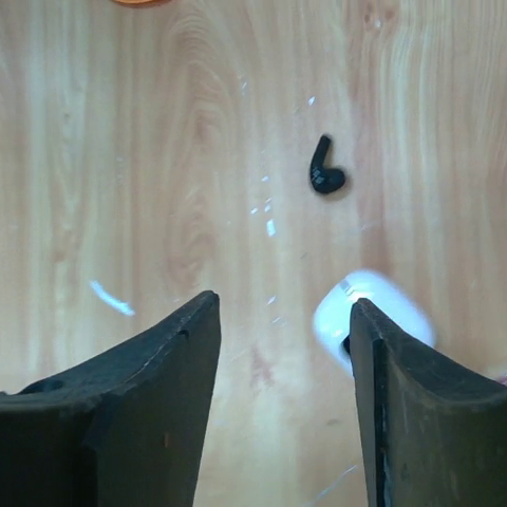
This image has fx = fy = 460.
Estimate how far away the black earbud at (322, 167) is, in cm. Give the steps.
Physical size ≈ 2.4 cm
Endpoints: (315, 148), (333, 191)
Size in pixels = √((333 − 315)² + (191 − 148)²) = 47 px
Depth = focal length × physical size ÷ size in pixels = 460 × 2.4 ÷ 47 = 23.5 cm
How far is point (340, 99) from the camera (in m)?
0.235
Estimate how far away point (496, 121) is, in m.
0.215
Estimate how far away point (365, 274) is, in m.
0.215
